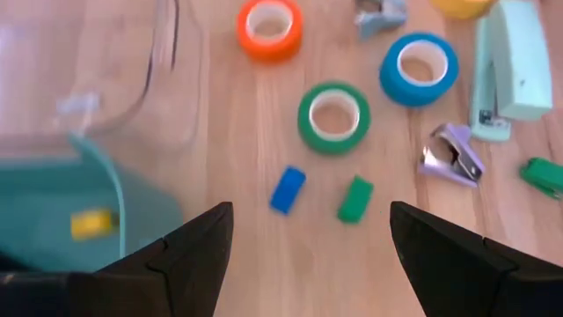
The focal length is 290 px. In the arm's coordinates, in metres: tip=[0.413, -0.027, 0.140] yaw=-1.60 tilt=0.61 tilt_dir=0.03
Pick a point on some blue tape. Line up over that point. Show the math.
Blue tape: at (418, 68)
Where the gripper would land: (302, 226)
Offset right in the picture ~ 0.109 m
Offset up in the picture ~ 0.140 m
Picture right, in the arm's axes = (cos(yaw), sin(yaw)) = (cos(-1.60), sin(-1.60)) = (-0.029, -1.000)
Picture up, in the arm's axes = (-sin(yaw), cos(yaw)) = (1.000, -0.029)
Move = offset right * picture right + offset up * picture up = 0.109 * (-0.029, -1.000) + 0.140 * (1.000, -0.029) = (0.137, -0.113) m
Goal = tip + move = (0.413, -0.027) + (0.137, -0.113) = (0.550, -0.140) m
Distance to move = sqrt(0.137**2 + (-0.113)**2) = 0.178 m
Lined up already (within 0.02 m)? 0.178 >= 0.02, so no
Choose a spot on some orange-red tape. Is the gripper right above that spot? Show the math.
Orange-red tape: at (270, 27)
Where the gripper would land: (302, 226)
Offset right in the picture ~ -0.027 m
Offset up in the picture ~ 0.178 m
Picture right, in the arm's axes = (cos(yaw), sin(yaw)) = (cos(-1.60), sin(-1.60)) = (-0.029, -1.000)
Picture up, in the arm's axes = (-sin(yaw), cos(yaw)) = (1.000, -0.029)
Move = offset right * picture right + offset up * picture up = -0.027 * (-0.029, -1.000) + 0.178 * (1.000, -0.029) = (0.179, 0.022) m
Goal = tip + move = (0.413, -0.027) + (0.179, 0.022) = (0.592, -0.005) m
Distance to move = sqrt(0.179**2 + 0.022**2) = 0.180 m
Lined up (within 0.02 m)? 0.180 >= 0.02, so no
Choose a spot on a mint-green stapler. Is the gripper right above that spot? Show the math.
Mint-green stapler: at (506, 67)
Where the gripper would land: (302, 226)
Offset right in the picture ~ 0.162 m
Offset up in the picture ~ 0.119 m
Picture right, in the arm's axes = (cos(yaw), sin(yaw)) = (cos(-1.60), sin(-1.60)) = (-0.029, -1.000)
Picture up, in the arm's axes = (-sin(yaw), cos(yaw)) = (1.000, -0.029)
Move = offset right * picture right + offset up * picture up = 0.162 * (-0.029, -1.000) + 0.119 * (1.000, -0.029) = (0.114, -0.165) m
Goal = tip + move = (0.413, -0.027) + (0.114, -0.165) = (0.527, -0.192) m
Distance to move = sqrt(0.114**2 + (-0.165)**2) = 0.201 m
Lined up (within 0.02 m)? 0.201 >= 0.02, so no
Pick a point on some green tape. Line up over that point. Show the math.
Green tape: at (333, 118)
Where the gripper would land: (302, 226)
Offset right in the picture ~ 0.030 m
Offset up in the picture ~ 0.096 m
Picture right, in the arm's axes = (cos(yaw), sin(yaw)) = (cos(-1.60), sin(-1.60)) = (-0.029, -1.000)
Picture up, in the arm's axes = (-sin(yaw), cos(yaw)) = (1.000, -0.029)
Move = offset right * picture right + offset up * picture up = 0.030 * (-0.029, -1.000) + 0.096 * (1.000, -0.029) = (0.095, -0.033) m
Goal = tip + move = (0.413, -0.027) + (0.095, -0.033) = (0.508, -0.060) m
Distance to move = sqrt(0.095**2 + (-0.033)**2) = 0.101 m
Lined up already (within 0.02 m)? 0.101 >= 0.02, so no
